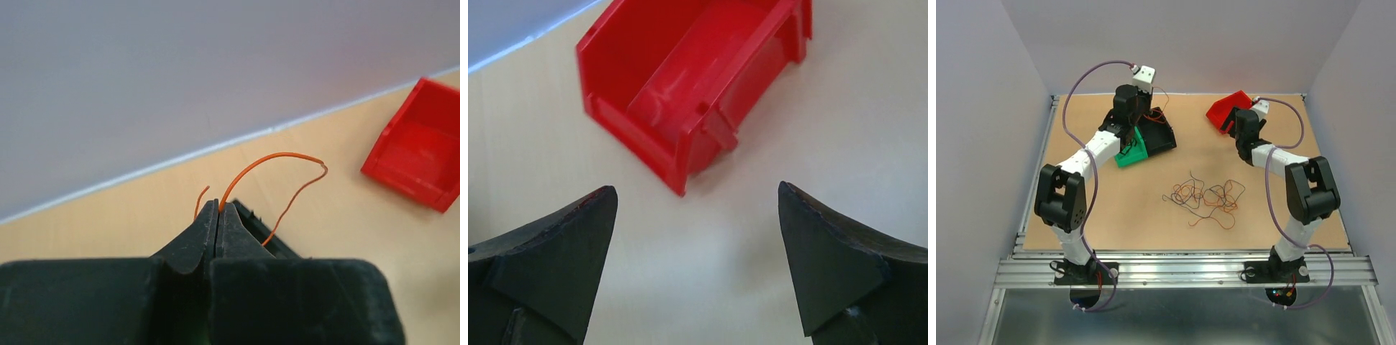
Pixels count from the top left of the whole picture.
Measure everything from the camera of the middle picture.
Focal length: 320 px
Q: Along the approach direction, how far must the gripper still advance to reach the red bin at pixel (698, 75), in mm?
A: 159 millimetres
